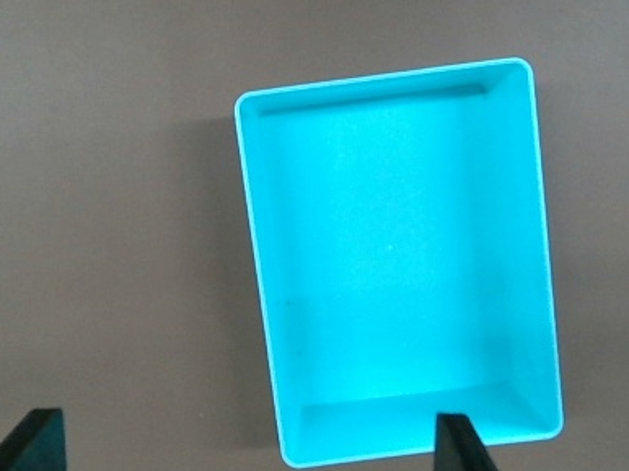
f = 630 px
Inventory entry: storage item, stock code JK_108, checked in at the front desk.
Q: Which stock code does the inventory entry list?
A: The stock code listed is JK_108.
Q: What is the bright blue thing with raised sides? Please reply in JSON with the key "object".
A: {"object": "bin"}
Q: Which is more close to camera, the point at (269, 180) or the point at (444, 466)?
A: the point at (444, 466)
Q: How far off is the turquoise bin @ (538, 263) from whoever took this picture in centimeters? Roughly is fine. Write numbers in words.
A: fifty-three centimetres
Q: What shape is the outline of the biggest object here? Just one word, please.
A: Rectangular
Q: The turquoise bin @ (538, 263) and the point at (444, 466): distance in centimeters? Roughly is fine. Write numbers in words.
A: forty-one centimetres
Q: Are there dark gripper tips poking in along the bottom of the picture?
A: Yes, there are.
